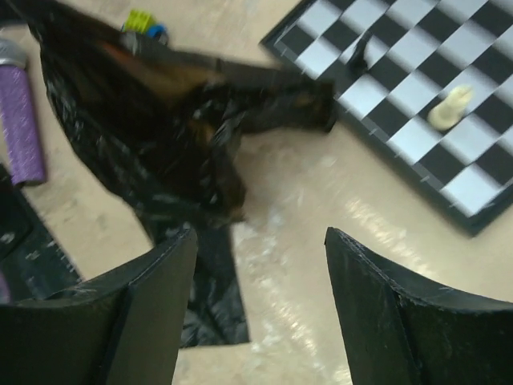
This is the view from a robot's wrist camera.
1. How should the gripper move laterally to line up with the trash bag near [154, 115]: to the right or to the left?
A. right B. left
B
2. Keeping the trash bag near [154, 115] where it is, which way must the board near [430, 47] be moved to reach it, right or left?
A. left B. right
A
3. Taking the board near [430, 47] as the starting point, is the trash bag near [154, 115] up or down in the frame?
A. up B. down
B
